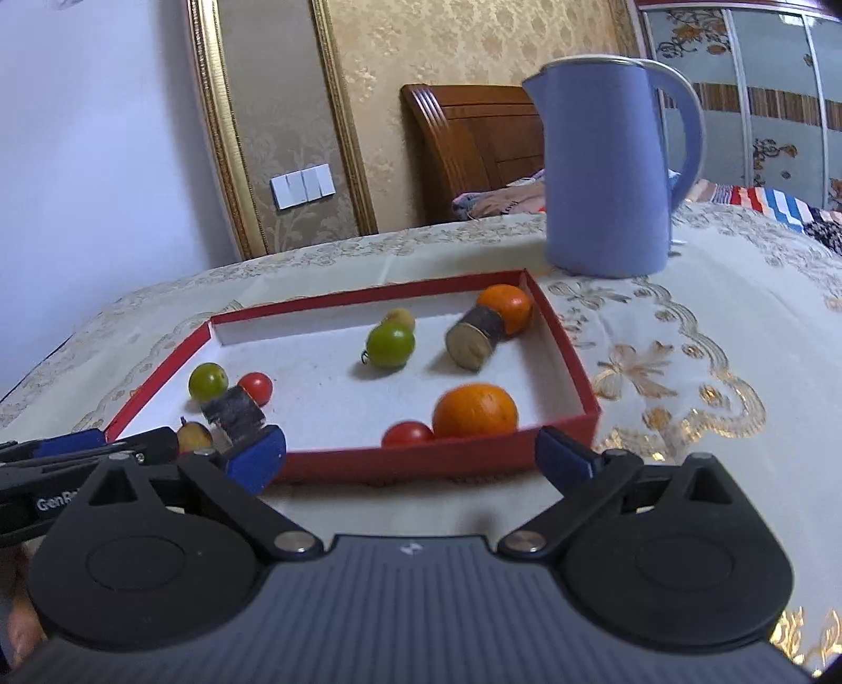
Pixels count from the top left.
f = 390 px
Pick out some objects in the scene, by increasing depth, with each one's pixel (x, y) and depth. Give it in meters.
- orange fruit: [477, 409]; 0.185 m
- red cherry tomato: [406, 433]; 0.198 m
- green fruit: [192, 436]; 0.223 m
- dark cylindrical snack: [234, 412]; 0.234 m
- red and white tray: [333, 411]; 0.263 m
- dark cylindrical snack: [470, 342]; 0.265 m
- red cherry tomato: [258, 385]; 0.273 m
- green fruit: [389, 344]; 0.280 m
- green fruit: [208, 381]; 0.281 m
- orange fruit: [514, 305]; 0.288 m
- blue pitcher: [610, 202]; 0.342 m
- white light switch: [279, 185]; 0.964 m
- white light switch: [295, 180]; 0.987 m
- white light switch: [309, 175]; 1.008 m
- white light switch: [327, 188]; 1.050 m
- brown wooden headboard: [477, 138]; 1.255 m

